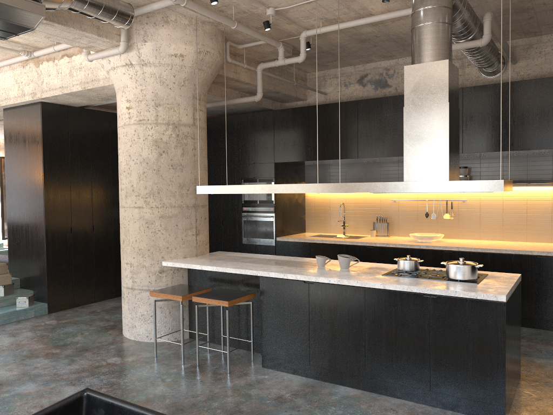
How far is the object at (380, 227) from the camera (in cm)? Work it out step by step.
Opposite edges: (381, 215), (381, 236)
True size ≈ 33.1 cm
Apparent size = 236 − 215 = 21 px
Focal length ≈ 480 px
Distance from the camera = focal length × true size / apparent size = 480 × 33.1 / 21 = 756.6 cm
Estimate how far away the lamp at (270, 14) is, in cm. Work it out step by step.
Opposite edges: (272, 7), (266, 31)
True size ≈ 27.7 cm
Apparent size = √((272 − 266)² + (31 − 7)²) = 25 px
Distance from the camera = focal length × true size / apparent size = 480 × 27.7 / 25 = 531.8 cm
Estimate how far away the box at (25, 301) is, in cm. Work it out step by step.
Opposite edges: (16, 301), (34, 301)
True size ≈ 25.2 cm
Apparent size = 34 − 16 = 18 px
Distance from the camera = focal length × true size / apparent size = 480 × 25.2 / 18 = 672.0 cm
